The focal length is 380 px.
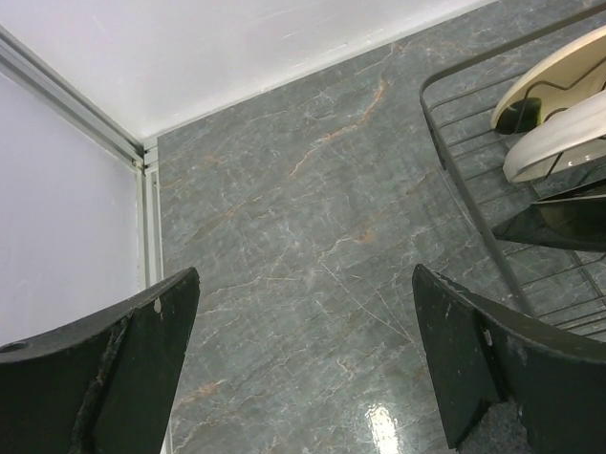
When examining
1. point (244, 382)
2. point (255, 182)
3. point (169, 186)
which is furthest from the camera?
point (169, 186)

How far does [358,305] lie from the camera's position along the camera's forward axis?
1.287ft

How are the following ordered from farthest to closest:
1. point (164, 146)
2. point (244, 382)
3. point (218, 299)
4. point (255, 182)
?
point (164, 146)
point (255, 182)
point (218, 299)
point (244, 382)

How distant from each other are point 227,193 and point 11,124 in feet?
0.813

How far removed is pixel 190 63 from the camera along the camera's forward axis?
0.511m

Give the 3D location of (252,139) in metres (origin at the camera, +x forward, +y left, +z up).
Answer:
(0.522, 0.070, 0.122)

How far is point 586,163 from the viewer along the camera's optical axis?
1.230ft

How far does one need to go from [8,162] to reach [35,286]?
13.4 centimetres

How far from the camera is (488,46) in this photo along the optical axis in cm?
46.4

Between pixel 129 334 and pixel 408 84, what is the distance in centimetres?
47.5

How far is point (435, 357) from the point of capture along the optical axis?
0.123m

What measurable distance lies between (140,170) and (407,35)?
1.468 feet

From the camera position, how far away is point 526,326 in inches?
3.35

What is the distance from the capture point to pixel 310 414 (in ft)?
1.202

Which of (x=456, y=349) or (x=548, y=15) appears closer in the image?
(x=456, y=349)

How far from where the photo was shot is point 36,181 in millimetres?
427

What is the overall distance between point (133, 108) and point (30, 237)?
0.246m

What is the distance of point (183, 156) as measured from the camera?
1.801ft

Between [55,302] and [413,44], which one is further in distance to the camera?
[413,44]

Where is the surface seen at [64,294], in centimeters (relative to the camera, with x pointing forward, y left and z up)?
(41.9, 26.7, -7.6)

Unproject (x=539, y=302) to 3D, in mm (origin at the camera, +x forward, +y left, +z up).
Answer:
(342, -221, -70)

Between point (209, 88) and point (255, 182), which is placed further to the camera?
point (209, 88)

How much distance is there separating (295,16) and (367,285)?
354 millimetres
